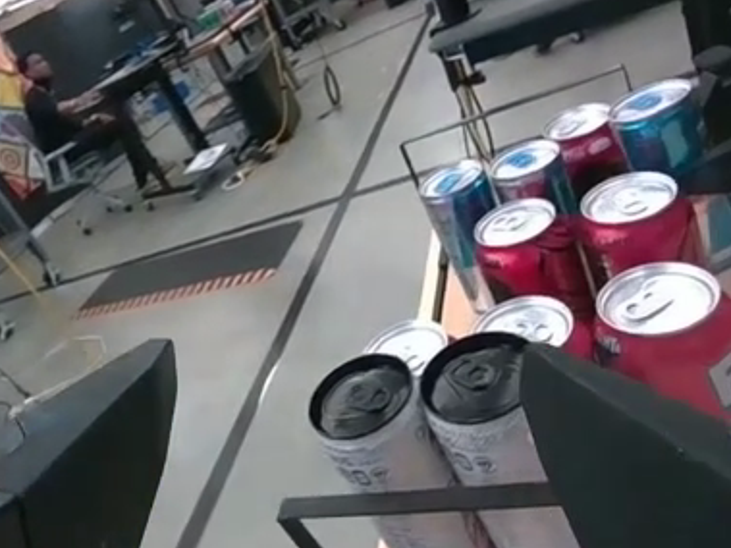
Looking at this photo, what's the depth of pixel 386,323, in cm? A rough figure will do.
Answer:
224
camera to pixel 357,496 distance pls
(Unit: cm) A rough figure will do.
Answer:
28
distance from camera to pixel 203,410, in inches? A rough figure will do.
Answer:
88
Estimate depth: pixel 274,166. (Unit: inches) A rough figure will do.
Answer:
162
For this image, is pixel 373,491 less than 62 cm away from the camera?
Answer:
yes
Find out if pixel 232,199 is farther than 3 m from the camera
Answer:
yes
